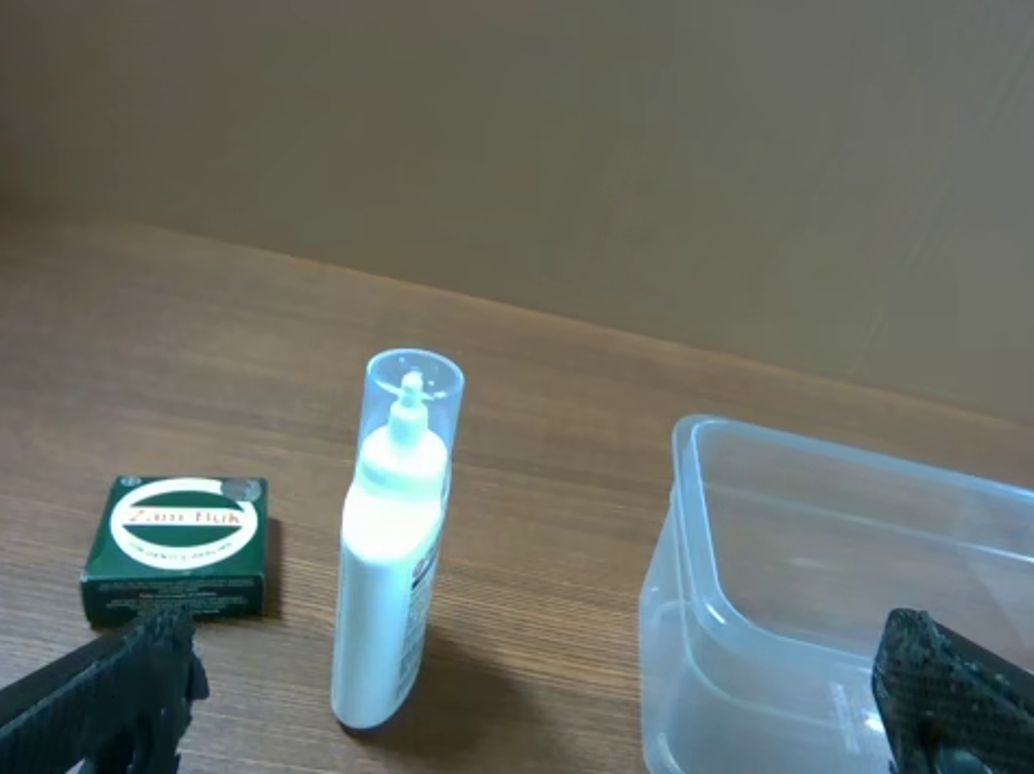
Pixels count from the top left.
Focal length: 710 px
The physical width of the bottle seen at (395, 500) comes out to twenty-nine millimetres.
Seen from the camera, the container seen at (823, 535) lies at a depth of three hundred twenty-nine millimetres.
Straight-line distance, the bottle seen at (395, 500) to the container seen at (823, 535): two hundred thirteen millimetres.
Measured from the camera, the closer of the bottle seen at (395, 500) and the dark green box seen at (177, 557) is the bottle.
